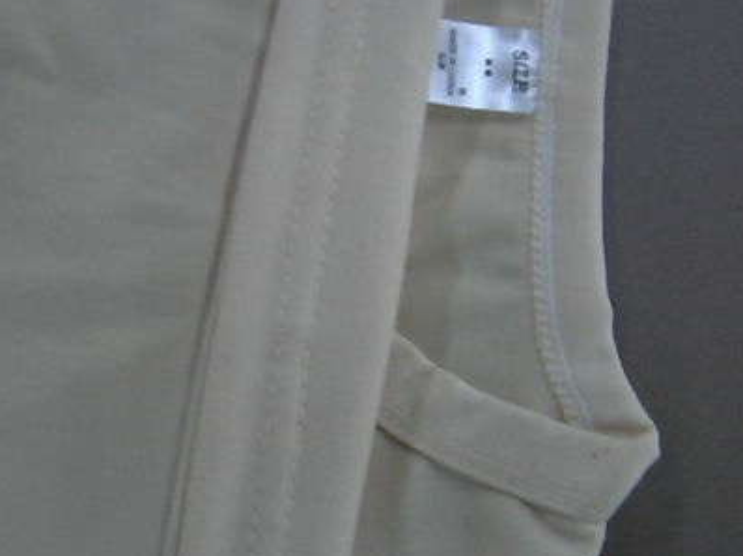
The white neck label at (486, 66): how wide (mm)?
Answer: 23 mm
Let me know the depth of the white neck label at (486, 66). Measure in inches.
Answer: 7.5 in
